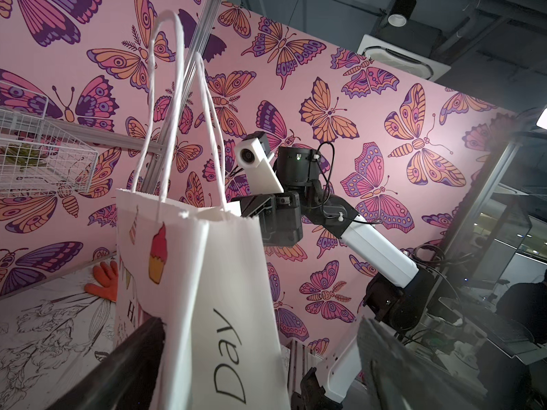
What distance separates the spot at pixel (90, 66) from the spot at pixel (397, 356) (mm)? 724
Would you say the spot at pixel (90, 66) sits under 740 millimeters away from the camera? Yes
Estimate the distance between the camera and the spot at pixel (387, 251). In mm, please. 477
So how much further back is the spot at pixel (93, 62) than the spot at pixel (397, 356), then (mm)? 439
